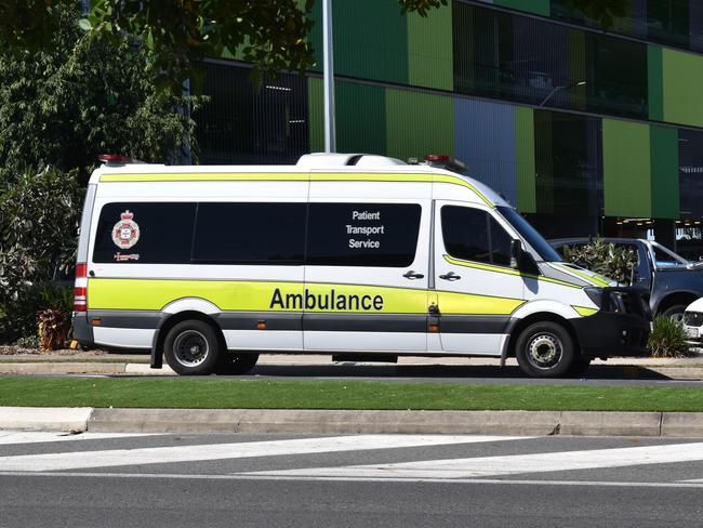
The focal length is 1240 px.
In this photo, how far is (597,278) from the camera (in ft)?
50.2

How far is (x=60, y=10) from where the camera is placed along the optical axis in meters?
23.1

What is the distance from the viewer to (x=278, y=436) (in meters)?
10.6

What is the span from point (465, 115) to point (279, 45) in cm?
2855

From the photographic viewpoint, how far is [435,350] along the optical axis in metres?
15.2

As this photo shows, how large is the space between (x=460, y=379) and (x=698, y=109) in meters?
36.1

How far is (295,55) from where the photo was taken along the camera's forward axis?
11445mm

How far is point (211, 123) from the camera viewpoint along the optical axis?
32406 mm

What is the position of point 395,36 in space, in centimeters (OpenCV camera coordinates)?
(131, -682, 3719)

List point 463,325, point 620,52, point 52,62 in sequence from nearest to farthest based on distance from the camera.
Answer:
point 463,325
point 52,62
point 620,52

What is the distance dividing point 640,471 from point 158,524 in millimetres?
3559

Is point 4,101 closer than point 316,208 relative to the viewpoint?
No

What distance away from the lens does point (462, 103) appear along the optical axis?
1543 inches

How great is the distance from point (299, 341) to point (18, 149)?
11752mm

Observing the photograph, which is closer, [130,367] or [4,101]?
[130,367]

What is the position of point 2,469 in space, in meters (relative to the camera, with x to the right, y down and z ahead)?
(-2.55, 1.50, 9.08)

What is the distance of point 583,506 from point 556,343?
7735mm

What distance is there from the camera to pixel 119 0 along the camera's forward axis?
1059cm

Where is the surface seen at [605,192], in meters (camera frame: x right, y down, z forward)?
(9.03, -2.56, 44.22)

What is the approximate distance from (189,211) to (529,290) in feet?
14.5

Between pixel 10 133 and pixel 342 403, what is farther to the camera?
pixel 10 133

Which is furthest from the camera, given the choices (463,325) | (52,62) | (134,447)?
(52,62)

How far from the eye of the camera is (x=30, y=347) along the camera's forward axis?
67.8 feet
